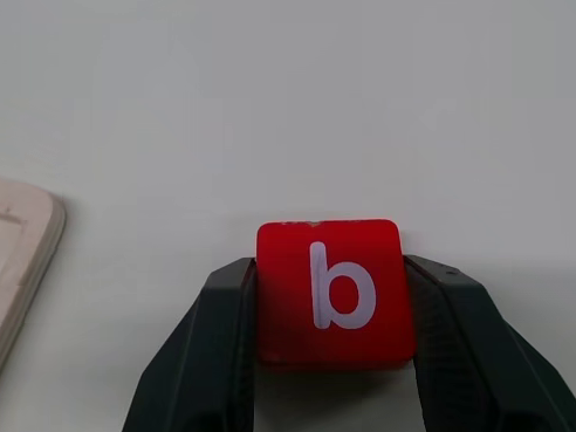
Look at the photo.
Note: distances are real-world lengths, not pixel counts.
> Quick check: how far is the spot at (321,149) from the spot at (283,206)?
19 mm.
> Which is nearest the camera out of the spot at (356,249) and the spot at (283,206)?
The spot at (356,249).
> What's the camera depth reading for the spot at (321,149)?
119 mm.
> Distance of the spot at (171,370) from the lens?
63 mm.
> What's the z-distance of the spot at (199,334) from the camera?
67 mm.
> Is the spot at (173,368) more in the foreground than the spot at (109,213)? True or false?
True.
